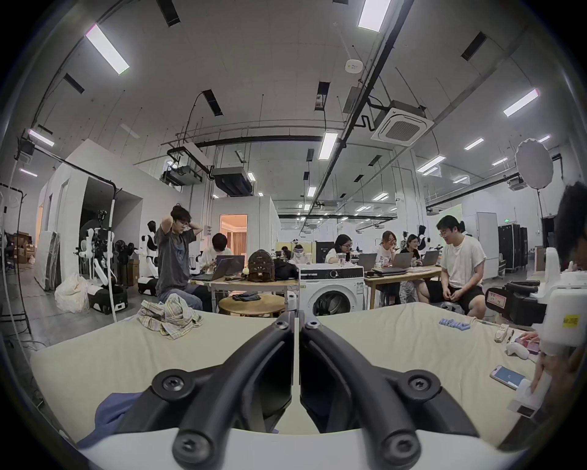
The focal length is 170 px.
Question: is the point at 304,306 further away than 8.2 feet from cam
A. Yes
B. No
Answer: B

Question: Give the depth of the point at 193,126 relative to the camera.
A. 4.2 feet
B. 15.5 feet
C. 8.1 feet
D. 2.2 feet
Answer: B

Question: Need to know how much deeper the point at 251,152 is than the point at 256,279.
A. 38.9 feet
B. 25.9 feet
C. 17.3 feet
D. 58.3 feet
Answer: C

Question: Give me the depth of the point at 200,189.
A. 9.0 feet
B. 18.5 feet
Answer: B

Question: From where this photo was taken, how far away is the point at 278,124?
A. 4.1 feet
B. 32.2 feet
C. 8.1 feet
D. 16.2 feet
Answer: D

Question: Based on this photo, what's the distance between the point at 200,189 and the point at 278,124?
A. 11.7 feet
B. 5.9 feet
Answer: A

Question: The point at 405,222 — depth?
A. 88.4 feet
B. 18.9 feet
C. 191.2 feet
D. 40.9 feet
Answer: B

